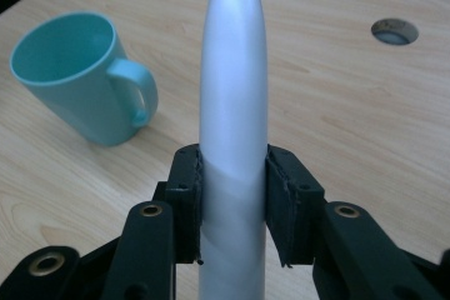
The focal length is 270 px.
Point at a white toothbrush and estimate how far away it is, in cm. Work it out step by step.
Location: (231, 125)
Edges: (200, 149), (266, 149)
Span in the image = 266 - 200 = 66 px
Actual span ~ 2.3 cm
Distance from the camera = focal length * actual span / span in the image = 270 * 2.3 / 66 = 9.4 cm
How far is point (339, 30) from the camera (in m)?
0.332
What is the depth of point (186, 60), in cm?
33.5
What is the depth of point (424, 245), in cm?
20.3
